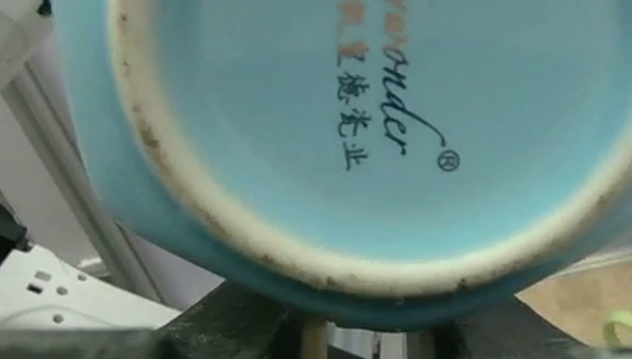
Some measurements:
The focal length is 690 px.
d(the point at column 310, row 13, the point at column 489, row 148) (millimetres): 24
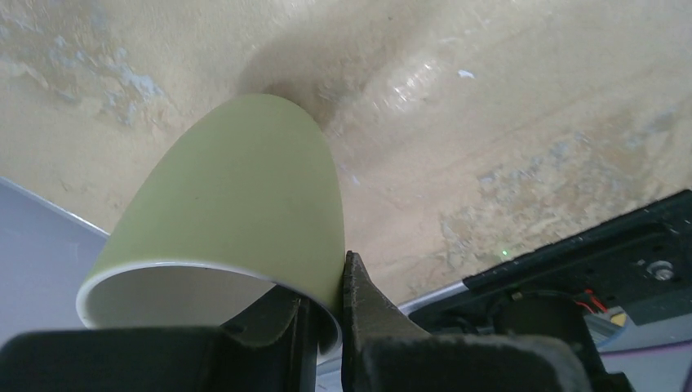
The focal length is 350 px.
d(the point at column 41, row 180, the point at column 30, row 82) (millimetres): 86
